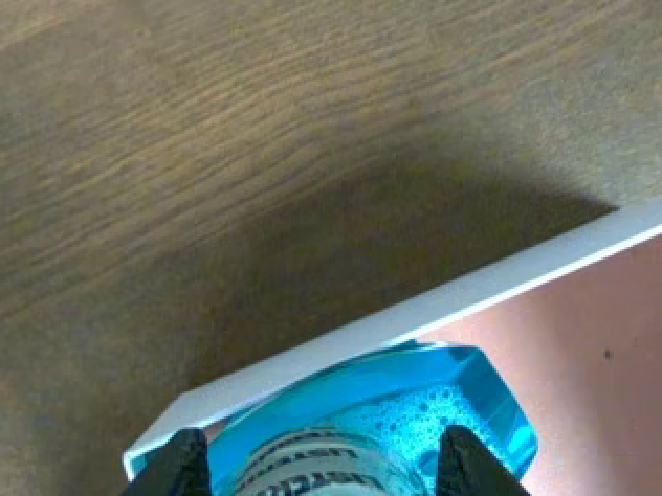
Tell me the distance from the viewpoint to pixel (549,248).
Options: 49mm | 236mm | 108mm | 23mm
236mm
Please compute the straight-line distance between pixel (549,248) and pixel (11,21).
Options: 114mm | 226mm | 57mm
226mm
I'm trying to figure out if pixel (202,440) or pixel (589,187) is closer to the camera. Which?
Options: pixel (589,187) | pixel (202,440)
pixel (202,440)
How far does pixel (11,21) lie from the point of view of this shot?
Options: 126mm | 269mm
269mm
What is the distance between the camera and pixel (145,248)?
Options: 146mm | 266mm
266mm
